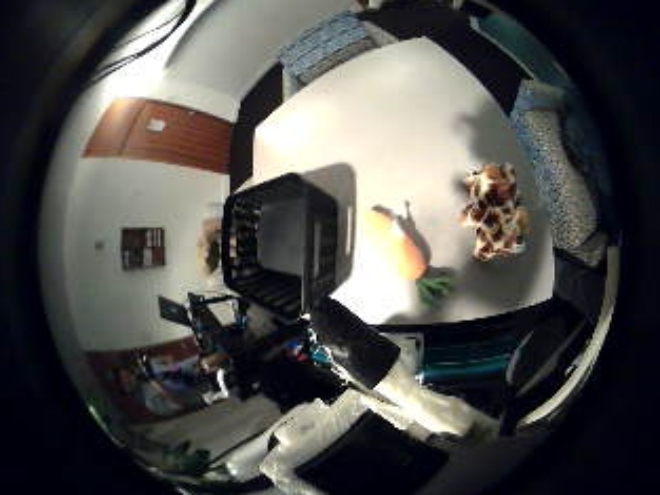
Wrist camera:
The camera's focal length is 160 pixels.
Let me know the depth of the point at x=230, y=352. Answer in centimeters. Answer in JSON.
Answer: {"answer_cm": 66.0}
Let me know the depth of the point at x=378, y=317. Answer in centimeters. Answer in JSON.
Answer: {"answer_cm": 33.6}
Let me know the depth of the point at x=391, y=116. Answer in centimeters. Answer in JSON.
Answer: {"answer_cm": 29.0}
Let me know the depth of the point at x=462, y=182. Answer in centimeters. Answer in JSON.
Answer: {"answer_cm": 23.0}
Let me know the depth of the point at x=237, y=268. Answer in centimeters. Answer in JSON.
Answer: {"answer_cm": 50.3}
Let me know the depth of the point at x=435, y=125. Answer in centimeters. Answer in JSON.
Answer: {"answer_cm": 24.0}
